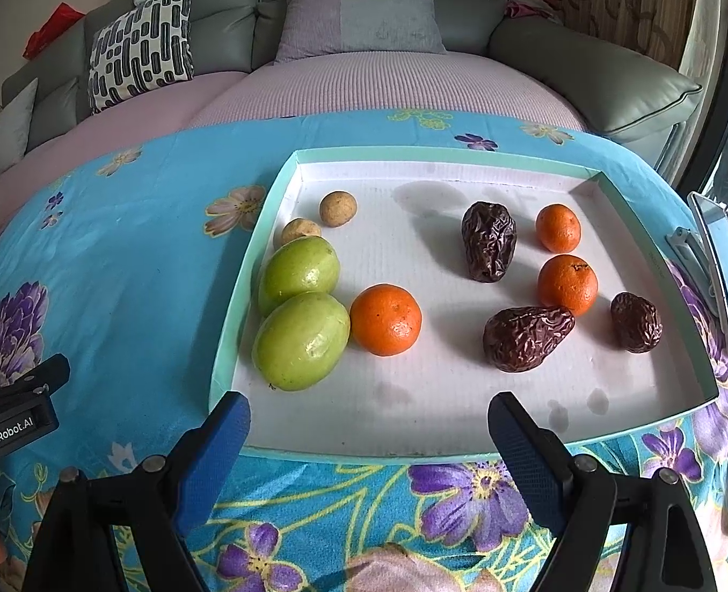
Checking point x=606, y=231 against point x=560, y=412, the farther from the camera turns out to be point x=606, y=231.
Measured point to point, point x=119, y=354 and point x=606, y=231 are 39.3 cm apart.
For point x=219, y=268 versus point x=504, y=385, the deeper object is point x=219, y=268.
As far as I can tell, point x=372, y=212 is 24.2 cm from the camera.
